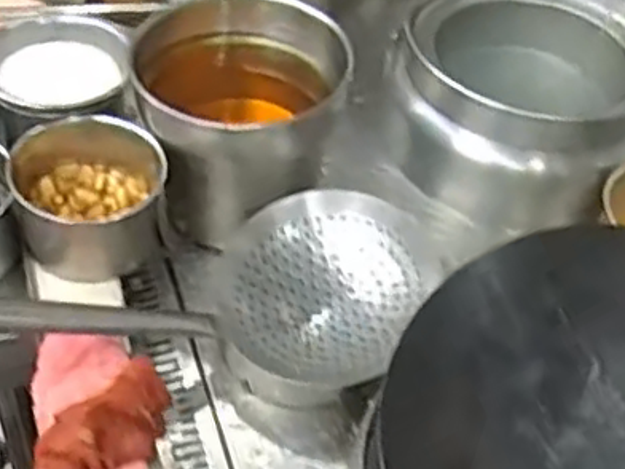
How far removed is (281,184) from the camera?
1.01 meters

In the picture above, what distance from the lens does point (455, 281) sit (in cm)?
78.3

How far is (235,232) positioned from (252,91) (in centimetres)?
18.9

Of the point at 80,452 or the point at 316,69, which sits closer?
the point at 80,452

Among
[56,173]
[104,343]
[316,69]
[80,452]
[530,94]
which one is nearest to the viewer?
[80,452]

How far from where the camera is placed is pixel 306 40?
1050 mm

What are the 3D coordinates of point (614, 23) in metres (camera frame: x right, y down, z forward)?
(0.377, -0.265, 1.190)

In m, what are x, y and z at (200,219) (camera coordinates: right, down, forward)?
(-0.126, -0.017, 1.029)

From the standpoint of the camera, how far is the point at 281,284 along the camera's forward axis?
1007 mm

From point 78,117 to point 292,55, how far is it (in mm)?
260

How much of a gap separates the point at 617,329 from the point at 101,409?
17.93 inches

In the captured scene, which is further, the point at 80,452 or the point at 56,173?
the point at 56,173

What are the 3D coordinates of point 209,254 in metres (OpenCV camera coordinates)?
(-0.117, 0.023, 1.047)

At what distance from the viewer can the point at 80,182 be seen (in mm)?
978

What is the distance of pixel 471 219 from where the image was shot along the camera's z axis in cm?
119.4

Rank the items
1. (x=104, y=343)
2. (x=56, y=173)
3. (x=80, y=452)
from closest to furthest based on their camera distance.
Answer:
(x=80, y=452) → (x=104, y=343) → (x=56, y=173)

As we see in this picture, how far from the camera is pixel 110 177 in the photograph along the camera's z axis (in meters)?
0.99

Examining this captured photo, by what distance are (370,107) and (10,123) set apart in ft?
1.62

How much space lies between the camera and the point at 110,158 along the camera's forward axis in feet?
3.26

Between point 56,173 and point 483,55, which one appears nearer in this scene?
point 56,173

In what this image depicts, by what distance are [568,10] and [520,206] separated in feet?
0.86

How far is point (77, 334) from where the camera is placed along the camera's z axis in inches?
32.72

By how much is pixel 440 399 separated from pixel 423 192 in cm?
53.5
